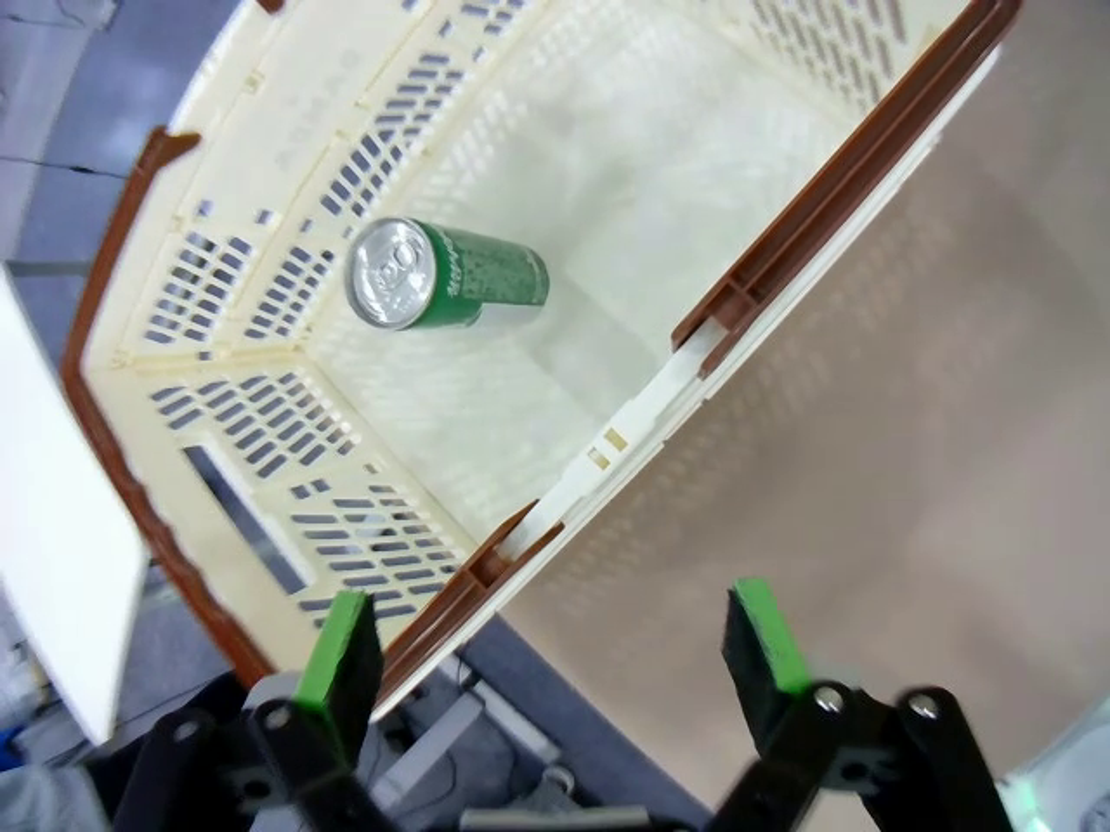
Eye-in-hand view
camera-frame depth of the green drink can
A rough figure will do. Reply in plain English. It's roughly 265mm from the lens.
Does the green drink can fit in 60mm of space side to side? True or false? True.
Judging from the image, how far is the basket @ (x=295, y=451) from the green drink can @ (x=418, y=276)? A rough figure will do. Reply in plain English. Straight line: 169mm.
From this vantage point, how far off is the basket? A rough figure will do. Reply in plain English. The camera is 372mm from the basket.
